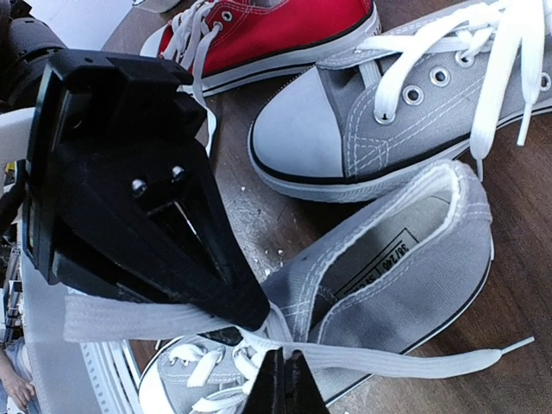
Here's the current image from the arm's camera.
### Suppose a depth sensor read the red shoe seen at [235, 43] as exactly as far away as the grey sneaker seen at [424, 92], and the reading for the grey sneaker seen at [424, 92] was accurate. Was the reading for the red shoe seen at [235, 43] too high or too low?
too low

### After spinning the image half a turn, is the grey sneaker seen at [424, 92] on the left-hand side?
yes

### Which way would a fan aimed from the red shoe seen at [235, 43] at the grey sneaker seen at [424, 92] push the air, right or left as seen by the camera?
right

